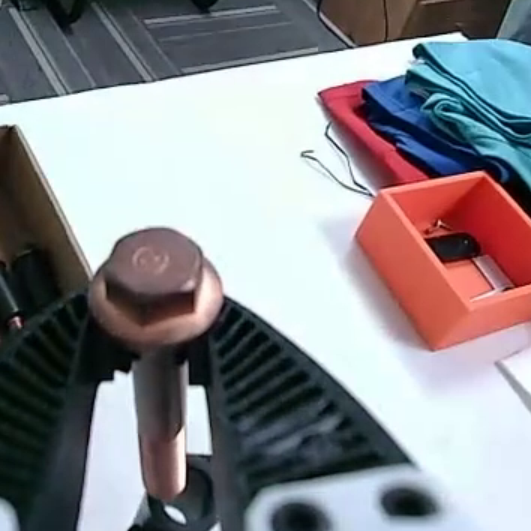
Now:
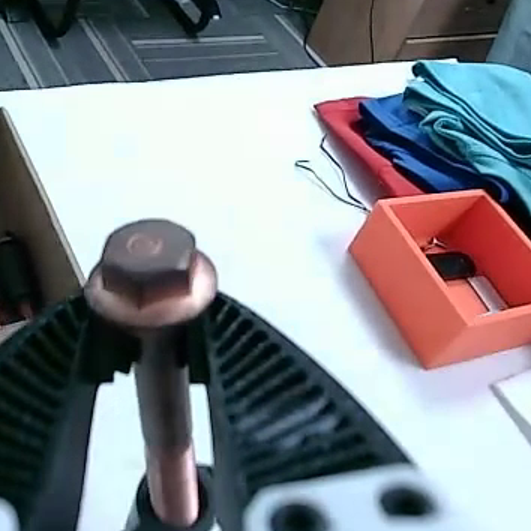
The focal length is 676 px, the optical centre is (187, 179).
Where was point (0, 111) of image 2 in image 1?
[13, 129]
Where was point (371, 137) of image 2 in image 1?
[374, 122]
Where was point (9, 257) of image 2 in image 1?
[31, 269]
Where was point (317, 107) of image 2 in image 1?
[321, 94]
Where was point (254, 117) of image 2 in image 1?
[259, 110]
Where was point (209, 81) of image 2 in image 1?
[214, 77]
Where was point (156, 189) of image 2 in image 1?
[167, 191]
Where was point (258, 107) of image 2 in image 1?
[263, 99]
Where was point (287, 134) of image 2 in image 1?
[292, 124]
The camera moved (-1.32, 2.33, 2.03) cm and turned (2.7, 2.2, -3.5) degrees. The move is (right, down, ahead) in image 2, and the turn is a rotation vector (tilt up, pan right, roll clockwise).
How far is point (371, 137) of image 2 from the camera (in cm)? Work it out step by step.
In image 1: (374, 122)
Lens distortion: small
With the camera's turn undone = (374, 122) rotated by (-2.7, -2.2, 3.5) degrees = (348, 165)
Parallax in y = 165 - 137 = 28 px
Pixels from centre = 165 - 179 = -14 px
Depth = (focal length * move down - pixels from centre * move ahead) / parallax = (676 * 2.33 - (-14) * 2.03) / 28 = (1575.08 - (-28.42)) / 28 = 1603.5 / 28 = 57.3 cm
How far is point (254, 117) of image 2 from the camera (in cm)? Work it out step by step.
In image 1: (259, 110)
Lens distortion: small
With the camera's turn undone = (259, 110) rotated by (-2.7, -2.2, 3.5) degrees = (236, 146)
Parallax in y = 146 - 117 = 29 px
Pixels from centre = 146 - 179 = -33 px
Depth = (focal length * move down - pixels from centre * move ahead) / parallax = (676 * 2.33 - (-33) * 2.03) / 29 = (1575.08 - (-66.99)) / 29 = 1642.07 / 29 = 56.6 cm
